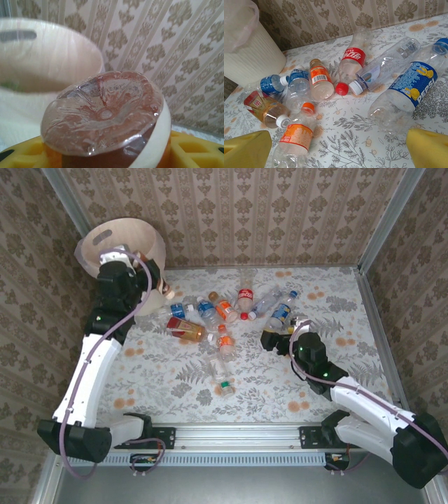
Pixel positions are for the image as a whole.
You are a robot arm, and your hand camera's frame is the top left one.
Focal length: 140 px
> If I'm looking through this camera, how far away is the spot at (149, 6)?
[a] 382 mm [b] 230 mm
a
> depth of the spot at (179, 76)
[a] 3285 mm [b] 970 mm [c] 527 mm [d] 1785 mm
c
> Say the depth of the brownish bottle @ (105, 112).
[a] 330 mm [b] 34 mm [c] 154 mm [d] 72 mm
d
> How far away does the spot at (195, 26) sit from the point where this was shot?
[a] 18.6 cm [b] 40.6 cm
b
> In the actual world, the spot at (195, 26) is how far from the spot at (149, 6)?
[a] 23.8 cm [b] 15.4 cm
b
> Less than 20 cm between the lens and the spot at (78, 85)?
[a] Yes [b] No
a
